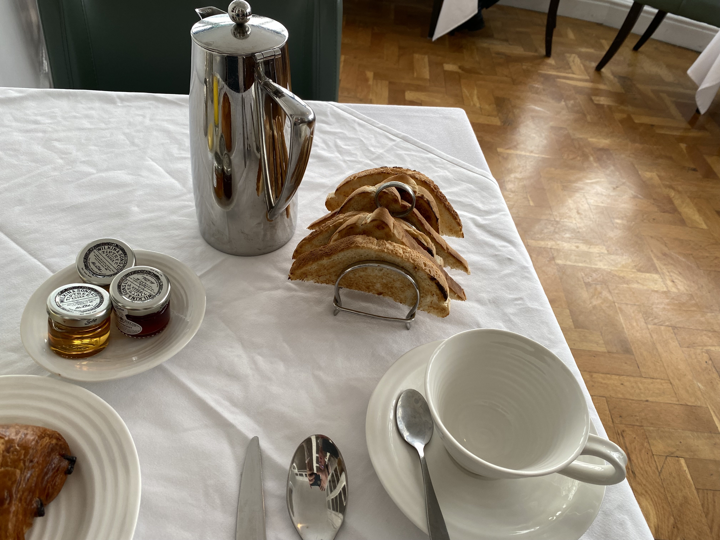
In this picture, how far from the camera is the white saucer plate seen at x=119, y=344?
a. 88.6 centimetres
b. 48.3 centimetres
b
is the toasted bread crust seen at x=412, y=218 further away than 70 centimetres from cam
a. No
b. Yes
a
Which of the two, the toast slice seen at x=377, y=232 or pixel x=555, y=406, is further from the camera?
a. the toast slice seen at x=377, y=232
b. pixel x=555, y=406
a
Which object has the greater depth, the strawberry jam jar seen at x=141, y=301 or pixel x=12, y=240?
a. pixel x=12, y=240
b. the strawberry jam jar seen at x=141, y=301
a
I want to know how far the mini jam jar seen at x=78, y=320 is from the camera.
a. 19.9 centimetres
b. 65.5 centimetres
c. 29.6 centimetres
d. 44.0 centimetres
d
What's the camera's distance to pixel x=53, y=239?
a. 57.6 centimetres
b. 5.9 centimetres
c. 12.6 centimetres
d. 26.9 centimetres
a
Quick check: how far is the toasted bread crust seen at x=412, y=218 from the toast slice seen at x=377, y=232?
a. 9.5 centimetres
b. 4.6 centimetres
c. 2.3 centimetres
b
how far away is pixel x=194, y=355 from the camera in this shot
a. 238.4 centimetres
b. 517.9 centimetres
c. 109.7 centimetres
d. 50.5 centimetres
d
